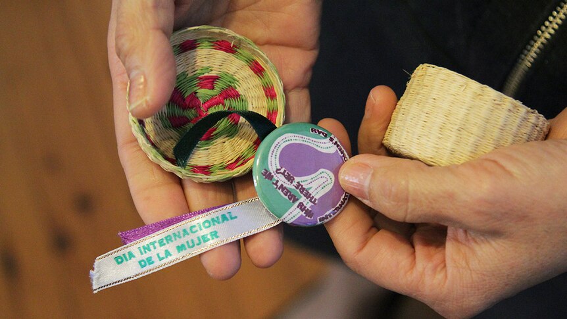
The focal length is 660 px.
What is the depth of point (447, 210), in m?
0.257
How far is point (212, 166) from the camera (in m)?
0.316
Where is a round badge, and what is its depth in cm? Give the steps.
Position in the image: (300, 174)
Edge pixels: (288, 124), (312, 225)
Apparent size = sqrt((312 - 288)^2 + (225 - 124)^2) = 104 px
Real size ≈ 4.6 cm
Depth = focal length * real size / apparent size = 660 * 4.6 / 104 = 29.2 cm
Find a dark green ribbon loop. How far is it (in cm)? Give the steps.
Position in the image: (208, 123)
Edge pixels: (173, 148), (265, 117)
Apparent size = sqrt((265 - 173)^2 + (148 - 117)^2) = 97 px
Real size ≈ 4.5 cm
Depth = focal length * real size / apparent size = 660 * 4.5 / 97 = 30.6 cm
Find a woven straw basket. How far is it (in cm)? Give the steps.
Position in the image: (456, 120)
Edge pixels: (392, 117), (548, 123)
Apparent size = sqrt((548 - 392)^2 + (123 - 117)^2) = 156 px
Real size ≈ 6.6 cm
Depth = focal length * real size / apparent size = 660 * 6.6 / 156 = 27.9 cm
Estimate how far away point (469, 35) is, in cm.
31.9
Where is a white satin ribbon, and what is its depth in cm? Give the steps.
Position in the image: (180, 242)
Edge pixels: (91, 276), (267, 210)
Apparent size = sqrt((267 - 91)^2 + (276 - 210)^2) = 188 px
Real size ≈ 8.4 cm
Depth = focal length * real size / apparent size = 660 * 8.4 / 188 = 29.5 cm
